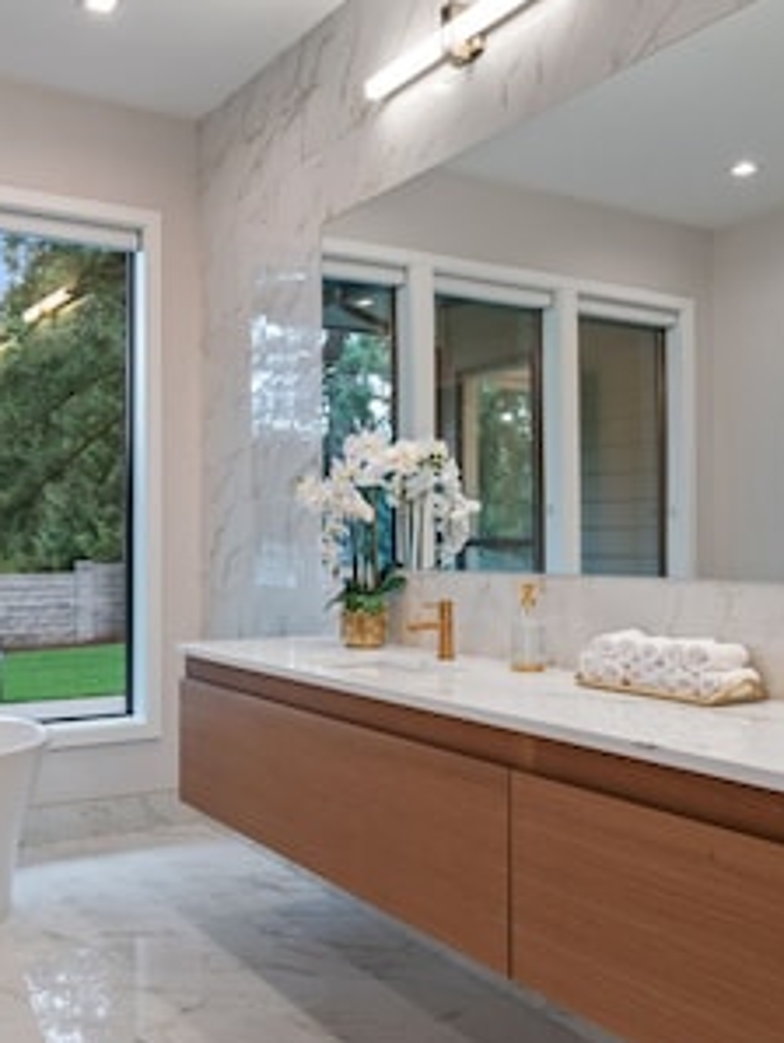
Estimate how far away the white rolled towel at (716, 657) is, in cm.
201.8
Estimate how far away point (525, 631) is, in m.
2.585
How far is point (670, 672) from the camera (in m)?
2.051
